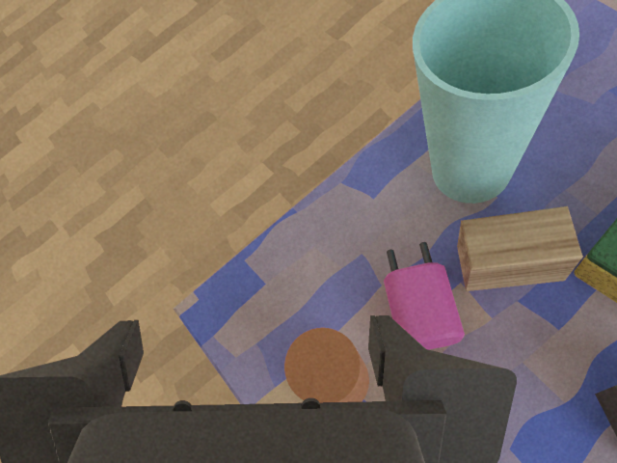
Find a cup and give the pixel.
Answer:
[488, 63]

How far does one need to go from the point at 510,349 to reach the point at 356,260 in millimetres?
97

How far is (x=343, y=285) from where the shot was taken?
0.315m

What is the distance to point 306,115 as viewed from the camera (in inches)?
48.31

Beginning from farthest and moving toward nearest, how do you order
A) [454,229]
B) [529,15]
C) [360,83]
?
[360,83] > [454,229] > [529,15]

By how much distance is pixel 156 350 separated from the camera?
3.499ft

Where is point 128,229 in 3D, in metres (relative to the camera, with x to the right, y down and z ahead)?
(-0.418, -0.005, 1.199)

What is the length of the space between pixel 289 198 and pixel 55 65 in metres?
0.862

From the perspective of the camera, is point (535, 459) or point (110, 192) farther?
point (110, 192)

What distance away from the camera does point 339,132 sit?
1189 mm

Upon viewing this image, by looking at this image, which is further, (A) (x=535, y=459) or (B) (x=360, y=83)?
(B) (x=360, y=83)

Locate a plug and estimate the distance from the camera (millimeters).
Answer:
(423, 301), 276 millimeters

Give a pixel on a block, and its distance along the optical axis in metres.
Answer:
(518, 249), 0.265 metres

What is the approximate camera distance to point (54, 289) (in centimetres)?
117.4

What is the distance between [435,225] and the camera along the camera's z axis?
31.9 cm

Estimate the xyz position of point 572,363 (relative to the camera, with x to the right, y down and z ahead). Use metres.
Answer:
(0.135, 0.067, 0.275)

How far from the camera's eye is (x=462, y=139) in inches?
9.85

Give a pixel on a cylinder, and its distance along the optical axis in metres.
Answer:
(326, 367), 0.251 metres

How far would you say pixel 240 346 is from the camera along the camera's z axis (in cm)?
31.2

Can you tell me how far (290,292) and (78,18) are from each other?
1.544 m

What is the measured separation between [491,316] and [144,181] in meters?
1.087
